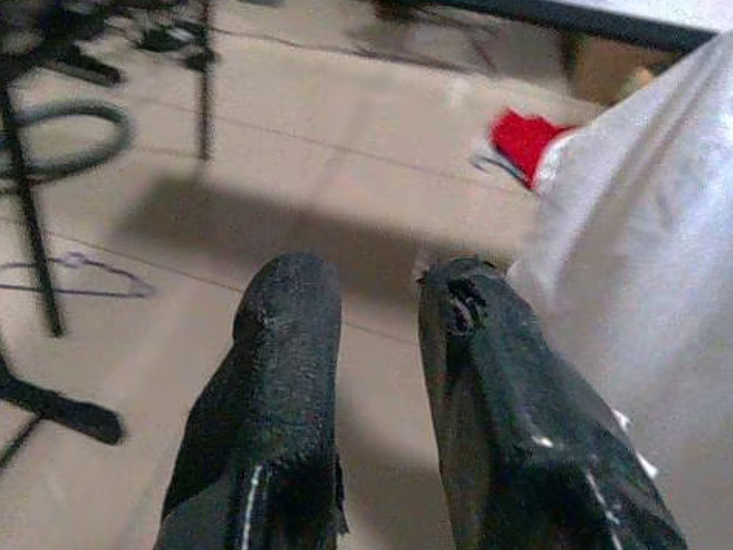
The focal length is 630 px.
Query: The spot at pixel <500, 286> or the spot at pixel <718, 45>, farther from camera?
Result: The spot at pixel <718, 45> lies farther out.
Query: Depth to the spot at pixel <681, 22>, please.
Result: 46.2 centimeters.
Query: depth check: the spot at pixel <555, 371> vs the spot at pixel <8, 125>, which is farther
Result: The more distant is the spot at pixel <8, 125>.
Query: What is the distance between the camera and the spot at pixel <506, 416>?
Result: The depth is 6.4 centimeters.
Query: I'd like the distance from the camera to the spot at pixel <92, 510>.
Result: About 84.8 centimeters.
